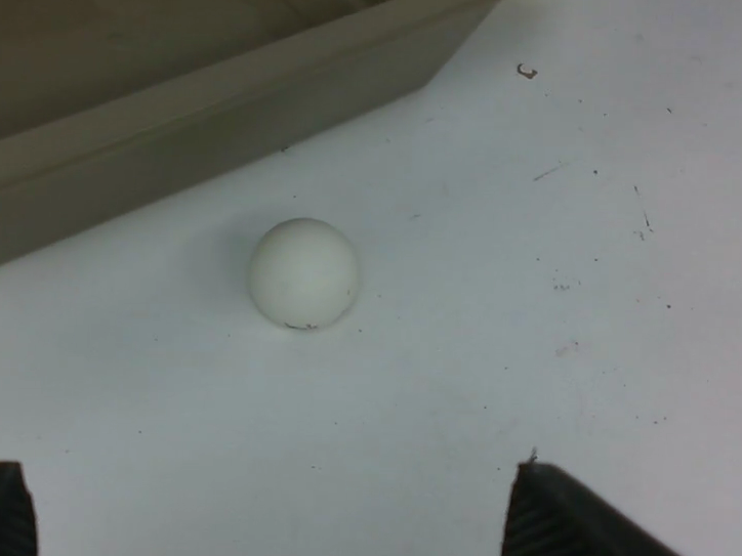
The width across the ball at <304, 276> works out to 0.039 m.
The ball at <304, 276> lies at roughly 0.314 m from the camera.
